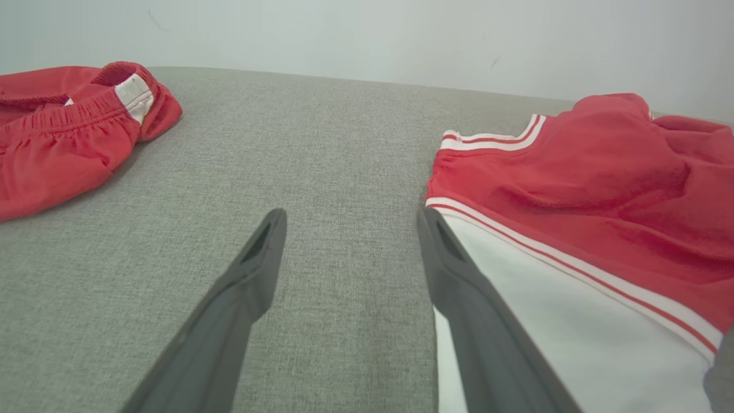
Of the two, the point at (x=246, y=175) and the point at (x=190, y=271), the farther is the point at (x=246, y=175).
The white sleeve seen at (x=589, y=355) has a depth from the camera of 6 inches.
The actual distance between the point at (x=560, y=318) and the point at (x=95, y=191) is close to 12 inches.
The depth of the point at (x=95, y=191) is 8 inches.
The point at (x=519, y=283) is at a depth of 7 inches.
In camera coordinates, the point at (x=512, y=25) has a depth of 22 inches.
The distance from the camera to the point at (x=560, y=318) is 7 inches.
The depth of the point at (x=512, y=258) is 7 inches.
